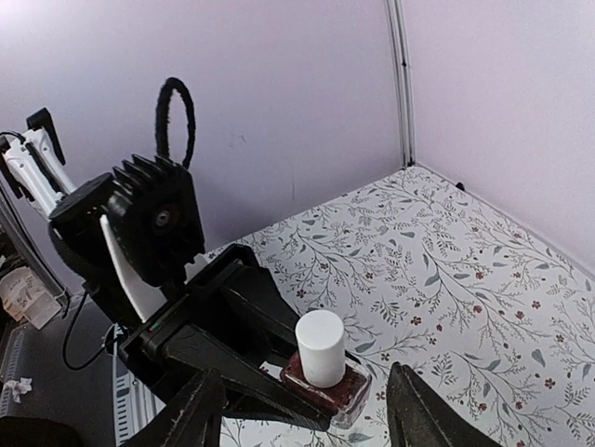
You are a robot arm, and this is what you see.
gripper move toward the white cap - right: 0.5 cm; up: 1.6 cm; forward: 0.9 cm
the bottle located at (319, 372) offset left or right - right: 0.6 cm
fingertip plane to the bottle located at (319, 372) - 0.6 cm
